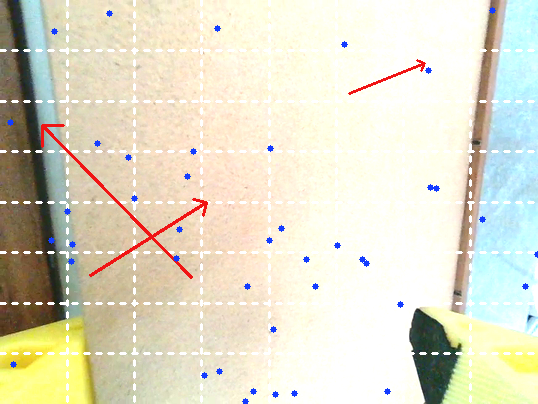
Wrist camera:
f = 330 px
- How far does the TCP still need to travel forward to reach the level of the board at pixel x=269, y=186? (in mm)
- 47 mm
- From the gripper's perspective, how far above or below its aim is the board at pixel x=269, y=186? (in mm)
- 23 mm up
